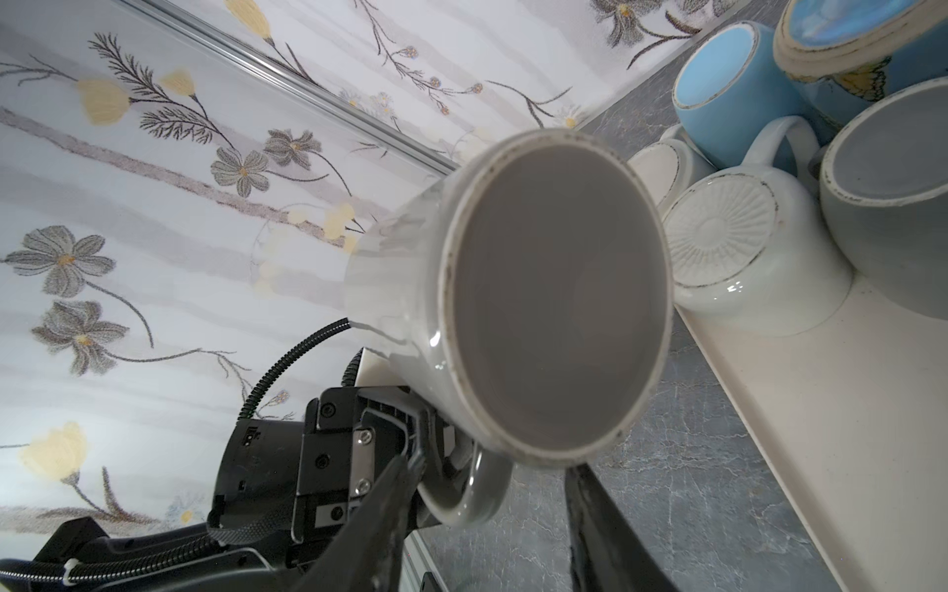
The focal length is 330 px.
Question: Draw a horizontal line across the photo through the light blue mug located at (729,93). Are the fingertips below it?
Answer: Yes.

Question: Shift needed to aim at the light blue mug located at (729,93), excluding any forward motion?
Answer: 15.8 cm right and 9.6 cm up.

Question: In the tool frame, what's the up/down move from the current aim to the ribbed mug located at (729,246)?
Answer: 2.1 cm up.

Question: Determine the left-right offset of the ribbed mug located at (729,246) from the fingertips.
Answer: 14.3 cm right.

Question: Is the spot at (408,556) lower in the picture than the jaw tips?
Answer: Yes.

